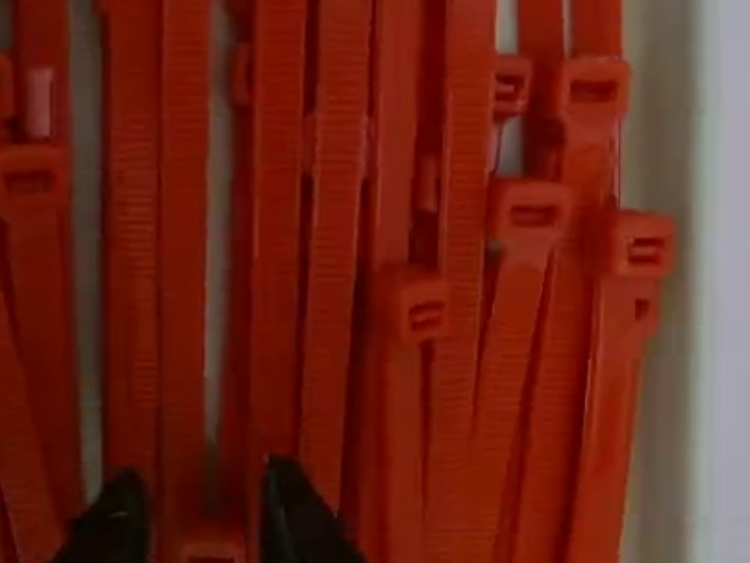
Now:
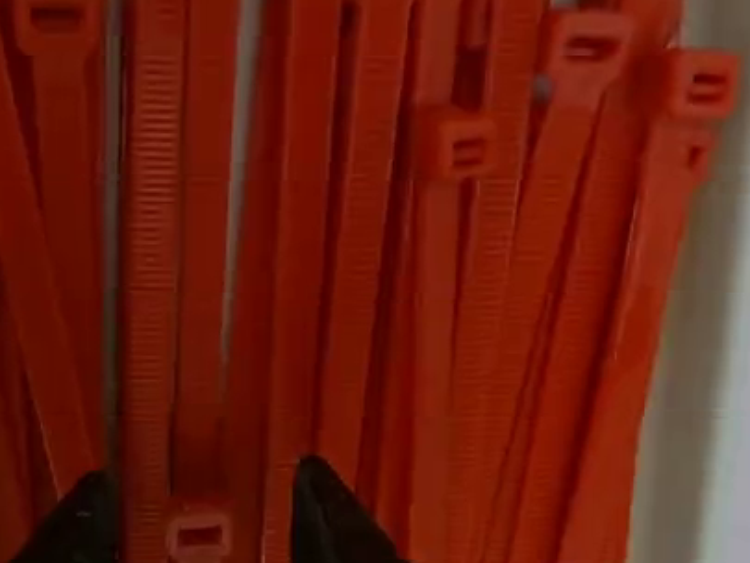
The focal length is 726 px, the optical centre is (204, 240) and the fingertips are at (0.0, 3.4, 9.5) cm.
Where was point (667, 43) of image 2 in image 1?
[606, 207]
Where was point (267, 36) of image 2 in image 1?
[237, 210]
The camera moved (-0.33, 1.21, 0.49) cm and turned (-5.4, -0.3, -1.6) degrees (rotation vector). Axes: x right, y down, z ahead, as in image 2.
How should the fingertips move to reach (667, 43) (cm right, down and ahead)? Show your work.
Match in image 1: (606, 207)
Lens distortion: small
With the camera's turn undone = (606, 207) rotated by (5.4, 0.3, 1.6) degrees = (616, 149)
Parallax in y = 149 - 43 = 106 px
Pixels from centre = 149 - 240 = -91 px
Depth = (focal length × move down - pixels from centre × move ahead) / parallax = (726 × 1.21 - (-91) × 0.49) / 106 = (878.46 - (-44.59)) / 106 = 923.05 / 106 = 8.7 cm
Right of the camera = (x - centre x) × depth / focal length = (667 - 204) × 8.7 / 726 = 5.5 cm
Down from the camera = (y - centre y) × depth / focal length = (43 - 240) × 8.7 / 726 = -2.4 cm
Offset = (right, down, depth) - fingertips = (5.5, -2.4, 8.7) - (0.0, 3.4, 9.5) = (5.5, -5.8, -0.8) cm
Between the fingers? no
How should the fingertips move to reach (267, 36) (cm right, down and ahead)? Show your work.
Match in image 1: (237, 210)
Lens distortion: small
With the camera's turn undone = (237, 210) rotated by (5.4, 0.3, 1.6) degrees = (243, 142)
Parallax in y = 142 - 36 = 106 px
Pixels from centre = 142 - 240 = -98 px
Depth = (focal length × move down - pixels from centre × move ahead) / parallax = (726 × 1.21 - (-98) × 0.49) / 106 = (878.46 - (-48.02)) / 106 = 926.48 / 106 = 8.7 cm
Right of the camera = (x - centre x) × depth / focal length = (267 - 204) × 8.7 / 726 = 0.8 cm
Down from the camera = (y - centre y) × depth / focal length = (36 - 240) × 8.7 / 726 = -2.4 cm
Offset = (right, down, depth) - fingertips = (0.8, -2.4, 8.7) - (0.0, 3.4, 9.5) = (0.8, -5.8, -0.8) cm
Between the fingers? no
